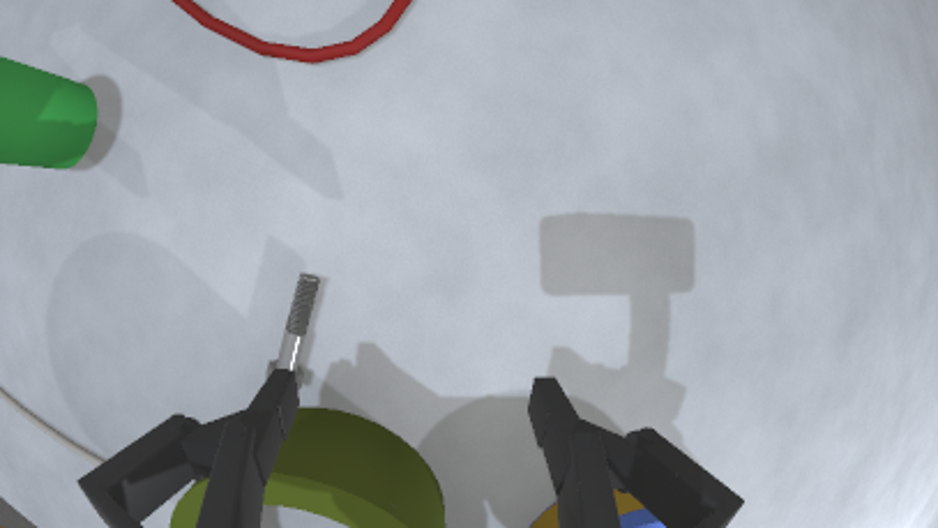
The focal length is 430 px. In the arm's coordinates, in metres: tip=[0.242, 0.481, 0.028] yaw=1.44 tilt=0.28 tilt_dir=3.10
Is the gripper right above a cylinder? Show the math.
Cylinder: at (8, 114)
Where the gripper would land: (418, 347)
Error right in the picture ≈ -0.147 m
Error up in the picture ≈ 0.088 m
Picture right, in the arm's axes = (cos(yaw), sin(yaw)) = (cos(1.44), sin(1.44)) = (0.130, 0.991)
Picture up, in the arm's axes = (-sin(yaw), cos(yaw)) = (-0.991, 0.130)
Move = error right × picture right + error up × picture up = -0.147 × (0.130, 0.991) + 0.088 × (-0.991, 0.130) = (-0.106, -0.134) m
New position = tip + move = (0.242, 0.481) + (-0.106, -0.134) = (0.136, 0.347) m
Length of the move = √((-0.106)² + (-0.134)²) = 0.171 m
Lined up (within 0.02 m)? 0.171 ≥ 0.02, so no
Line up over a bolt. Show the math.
Bolt: at (296, 328)
Where the gripper would land: (418, 347)
Error right in the picture ≈ -0.042 m
Error up in the picture ≈ 0.009 m
Picture right, in the arm's axes = (cos(yaw), sin(yaw)) = (cos(1.44), sin(1.44)) = (0.130, 0.991)
Picture up, in the arm's axes = (-sin(yaw), cos(yaw)) = (-0.991, 0.130)
Move = error right × picture right + error up × picture up = -0.042 × (0.130, 0.991) + 0.009 × (-0.991, 0.130) = (-0.014, -0.040) m
New position = tip + move = (0.242, 0.481) + (-0.014, -0.040) = (0.228, 0.441) m
Length of the move = √((-0.014)² + (-0.040)²) = 0.042 m
Already lined up (within 0.02 m)? 0.042 ≥ 0.02, so no
